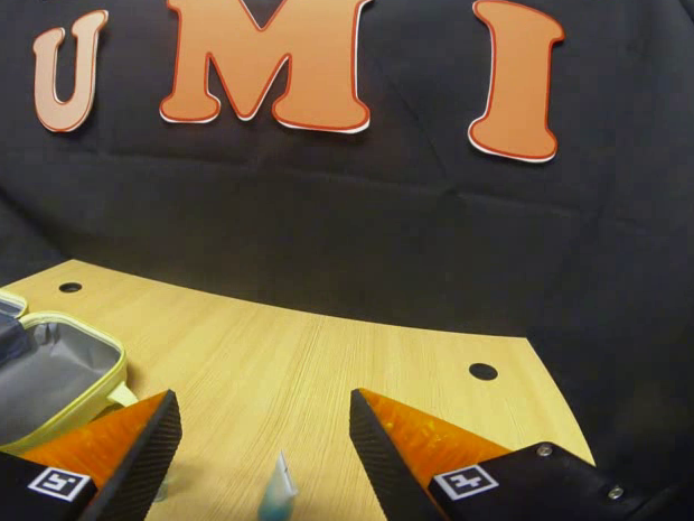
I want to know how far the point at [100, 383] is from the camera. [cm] 31 cm
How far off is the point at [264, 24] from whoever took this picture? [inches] 17 in
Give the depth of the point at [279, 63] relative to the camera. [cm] 45 cm
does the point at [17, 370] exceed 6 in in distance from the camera Yes
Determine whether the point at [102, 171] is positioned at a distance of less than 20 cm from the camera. No
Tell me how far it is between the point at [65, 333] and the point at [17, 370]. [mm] 106 mm
